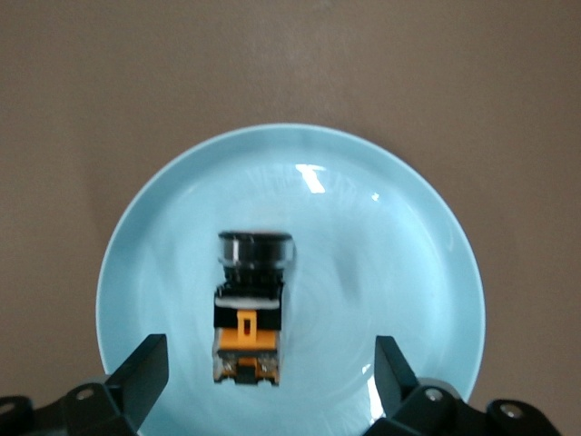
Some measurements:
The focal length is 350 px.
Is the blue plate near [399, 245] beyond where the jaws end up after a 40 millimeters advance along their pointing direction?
No.
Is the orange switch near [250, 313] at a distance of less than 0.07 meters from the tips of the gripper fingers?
Yes.
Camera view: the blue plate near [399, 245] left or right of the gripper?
Right.
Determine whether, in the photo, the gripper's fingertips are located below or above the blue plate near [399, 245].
Below.
